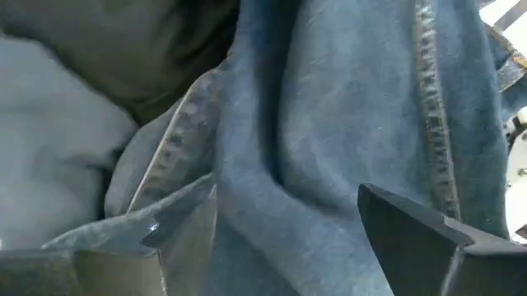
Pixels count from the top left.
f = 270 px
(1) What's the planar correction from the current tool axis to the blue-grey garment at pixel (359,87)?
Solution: 3.7 cm right, then 3.6 cm up
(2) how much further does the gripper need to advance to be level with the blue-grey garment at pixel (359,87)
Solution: 4.8 cm
